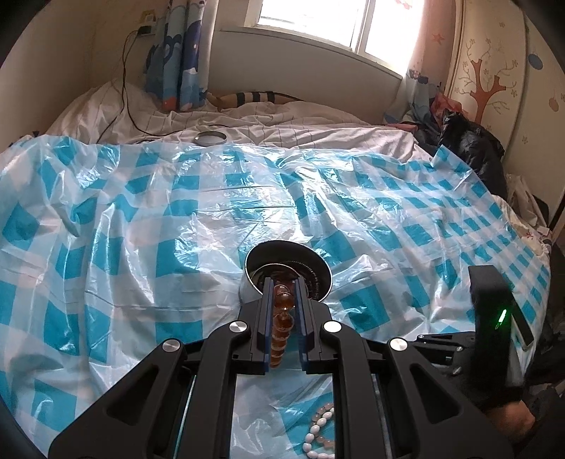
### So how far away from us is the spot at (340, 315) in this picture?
Close to 23.9 cm.

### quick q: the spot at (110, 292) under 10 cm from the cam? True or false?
False.

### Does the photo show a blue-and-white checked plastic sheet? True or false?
True.

